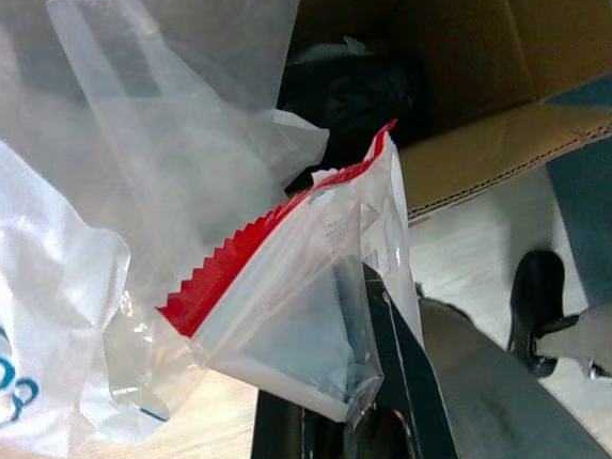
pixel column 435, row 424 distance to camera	61 mm.
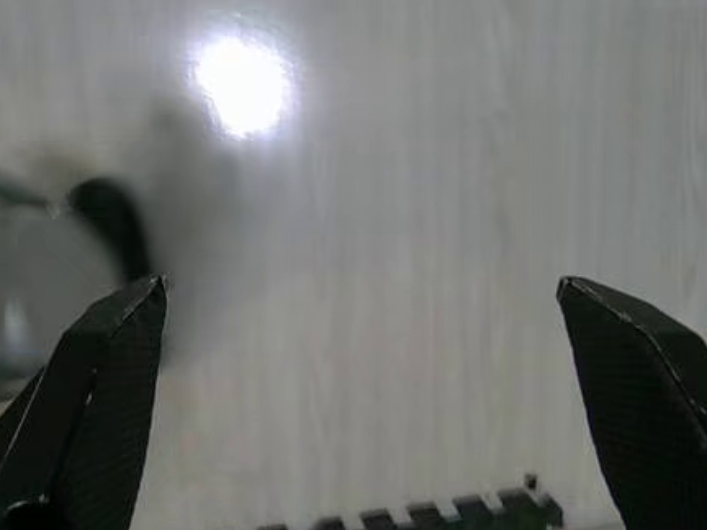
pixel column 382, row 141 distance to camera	627 mm.
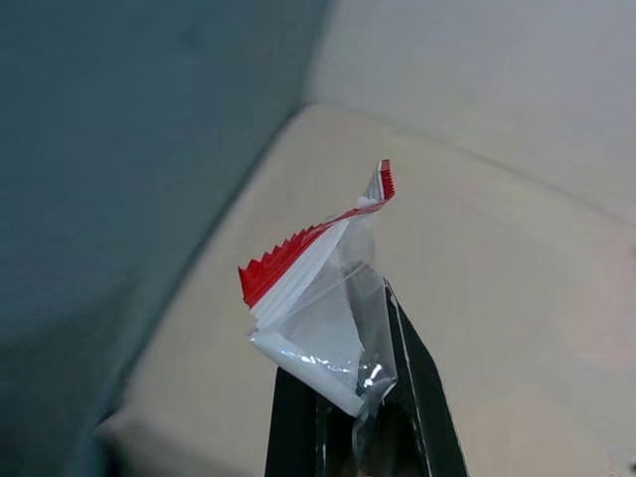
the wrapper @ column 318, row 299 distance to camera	79 mm.
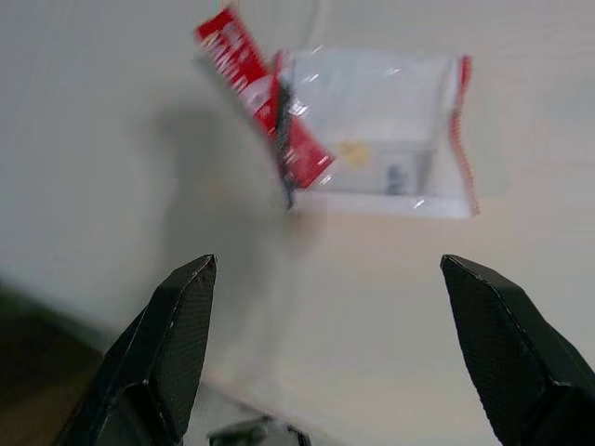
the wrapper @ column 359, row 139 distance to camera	224 mm.
